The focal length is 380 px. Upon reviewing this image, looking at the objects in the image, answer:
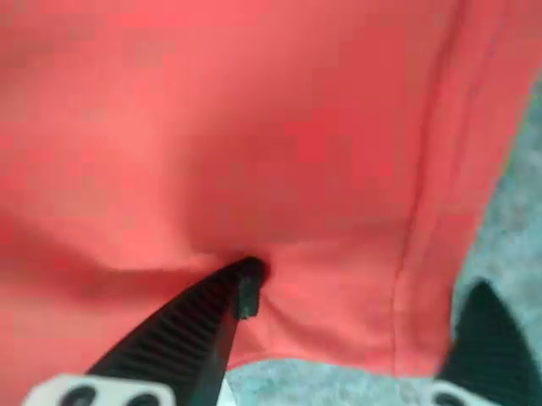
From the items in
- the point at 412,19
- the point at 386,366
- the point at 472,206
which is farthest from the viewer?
the point at 386,366

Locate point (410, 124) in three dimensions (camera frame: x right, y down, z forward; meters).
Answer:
(0.037, -0.019, 0.099)

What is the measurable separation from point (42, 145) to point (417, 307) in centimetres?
13.0

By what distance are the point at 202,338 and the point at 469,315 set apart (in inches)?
2.64

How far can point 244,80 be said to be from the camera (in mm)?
97

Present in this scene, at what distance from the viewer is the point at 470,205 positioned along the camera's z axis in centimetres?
11.0

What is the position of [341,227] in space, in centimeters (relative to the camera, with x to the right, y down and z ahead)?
(2.3, 0.9, 11.7)

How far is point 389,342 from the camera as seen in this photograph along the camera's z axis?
142 mm

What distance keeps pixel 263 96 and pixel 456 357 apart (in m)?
0.08

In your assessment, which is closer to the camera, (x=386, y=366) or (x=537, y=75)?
(x=537, y=75)

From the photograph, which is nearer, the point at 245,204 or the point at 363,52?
the point at 363,52

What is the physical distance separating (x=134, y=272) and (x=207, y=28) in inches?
3.38

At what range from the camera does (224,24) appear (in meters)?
0.09

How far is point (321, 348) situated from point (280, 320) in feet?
0.06

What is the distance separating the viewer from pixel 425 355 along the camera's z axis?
0.14m

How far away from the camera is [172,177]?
11.4cm

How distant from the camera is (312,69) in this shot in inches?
3.67

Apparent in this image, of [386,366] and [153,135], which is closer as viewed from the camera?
[153,135]

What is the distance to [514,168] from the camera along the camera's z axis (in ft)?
0.35

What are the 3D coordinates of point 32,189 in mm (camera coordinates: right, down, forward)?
(-72, -3, 118)

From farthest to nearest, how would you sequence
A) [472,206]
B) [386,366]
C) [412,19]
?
1. [386,366]
2. [472,206]
3. [412,19]

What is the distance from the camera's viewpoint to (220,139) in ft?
0.35

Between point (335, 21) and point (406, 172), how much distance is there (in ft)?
0.15
